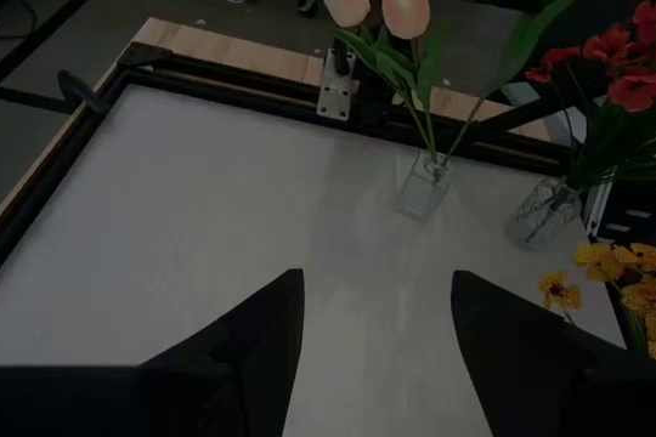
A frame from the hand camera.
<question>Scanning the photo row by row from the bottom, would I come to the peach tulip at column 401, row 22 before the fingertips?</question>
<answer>no</answer>
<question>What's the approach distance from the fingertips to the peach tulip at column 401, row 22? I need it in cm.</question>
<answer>21.5</answer>
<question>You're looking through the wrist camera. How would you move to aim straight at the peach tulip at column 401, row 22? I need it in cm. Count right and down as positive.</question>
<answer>(2.9, -9.4)</answer>
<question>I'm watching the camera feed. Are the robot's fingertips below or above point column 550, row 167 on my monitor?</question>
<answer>below</answer>
